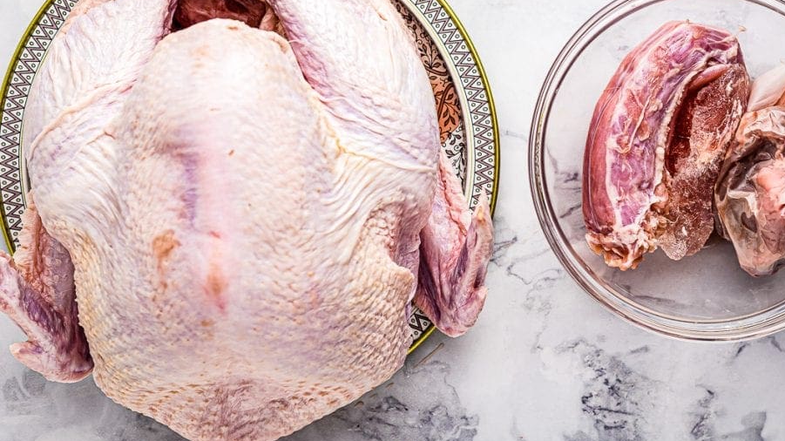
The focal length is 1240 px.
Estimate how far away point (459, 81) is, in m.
0.77
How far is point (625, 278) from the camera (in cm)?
77.3
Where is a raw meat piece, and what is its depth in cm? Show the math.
Location: (648, 136)
Endpoints: (605, 261), (699, 25)
Size in pixels = √((699 - 605)² + (261 - 25)²) = 254 px
Physical size ≈ 15.0 cm
Distance = focal length × physical size / size in pixels = 1240 × 15.0 / 254 = 73.2 cm
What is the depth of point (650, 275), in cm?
77.0
